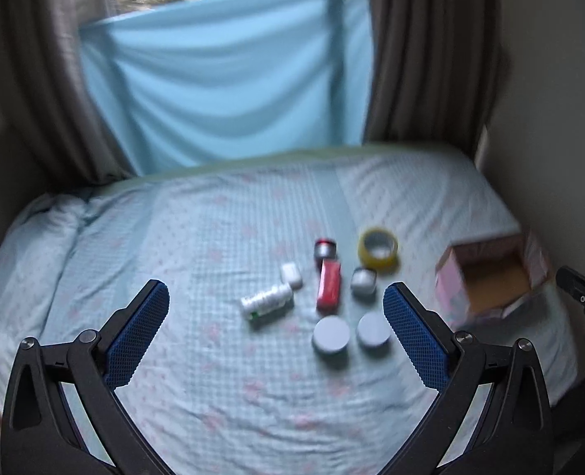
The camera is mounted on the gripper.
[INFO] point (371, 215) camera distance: 686mm.
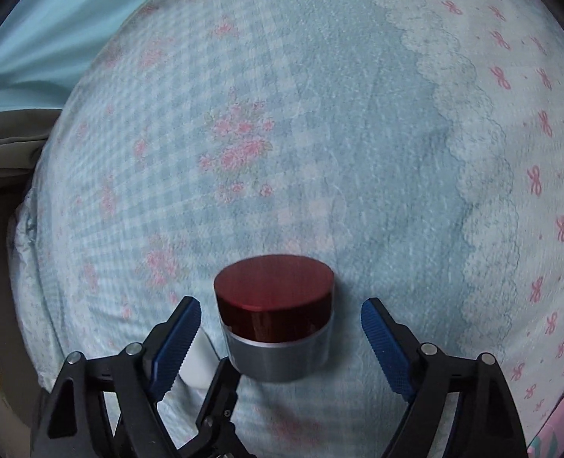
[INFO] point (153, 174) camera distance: 156mm.
